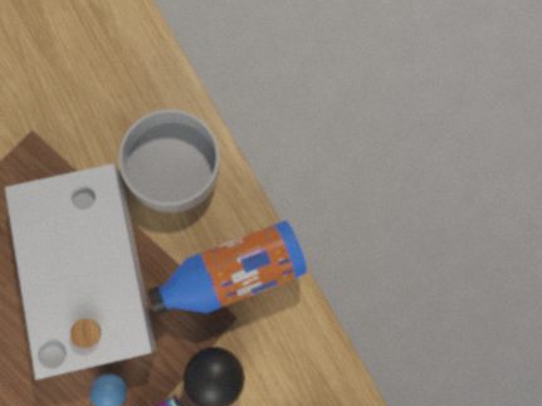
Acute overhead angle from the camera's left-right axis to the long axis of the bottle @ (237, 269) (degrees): 22°
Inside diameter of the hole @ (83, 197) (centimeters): 2.7 cm
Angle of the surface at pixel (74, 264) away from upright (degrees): 90°
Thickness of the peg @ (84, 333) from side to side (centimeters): 3.1 cm
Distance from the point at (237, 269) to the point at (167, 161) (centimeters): 17.3 cm
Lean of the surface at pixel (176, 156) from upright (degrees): 90°
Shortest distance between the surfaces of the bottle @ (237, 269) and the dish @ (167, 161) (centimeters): 6.0 cm
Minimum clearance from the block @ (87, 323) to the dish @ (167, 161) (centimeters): 0.5 cm
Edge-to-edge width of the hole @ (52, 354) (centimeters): 3.1 cm
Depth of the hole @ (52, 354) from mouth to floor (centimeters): 0.9 cm
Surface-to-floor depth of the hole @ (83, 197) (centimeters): 0.9 cm
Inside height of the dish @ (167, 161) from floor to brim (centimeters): 3.3 cm
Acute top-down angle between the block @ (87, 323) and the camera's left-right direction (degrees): 76°
